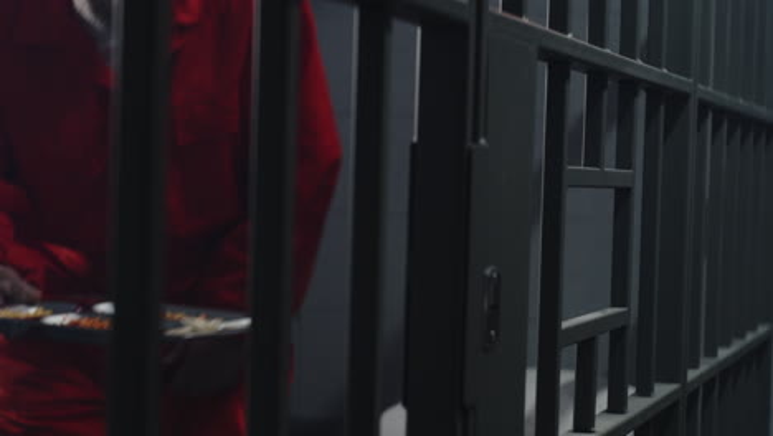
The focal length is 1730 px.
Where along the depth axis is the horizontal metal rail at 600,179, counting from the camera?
4944 mm
